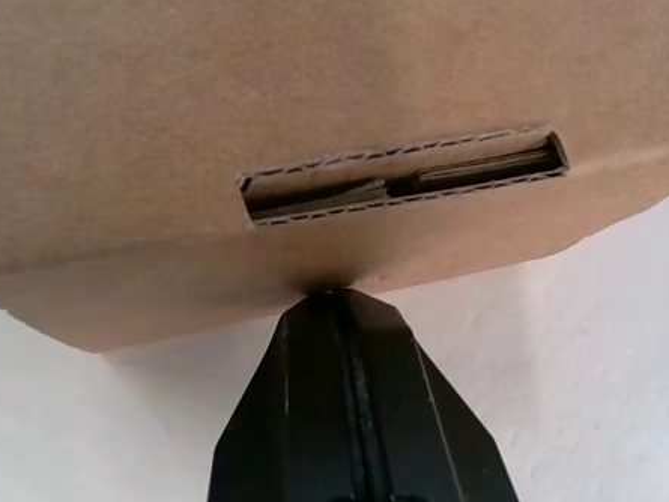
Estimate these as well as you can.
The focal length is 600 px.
Please tell me whether the surface at (x=414, y=274) or the box located at (x=329, y=244) is farther from the camera.
The surface at (x=414, y=274)
What distance is the surface at (x=555, y=24) from the camera at? Round it.
Approximately 7 cm
Quick one: depth of the surface at (x=399, y=110)? Round it.
Approximately 6 cm
how about the surface at (x=331, y=148), is it farther than 10 cm from the camera
Write 1 for yes and 0 for no.
0
From the camera, how far is the surface at (x=391, y=47)? Round it.
Approximately 7 cm
Looking at this photo, what's the depth of the surface at (x=399, y=5)? Round it.
Approximately 7 cm
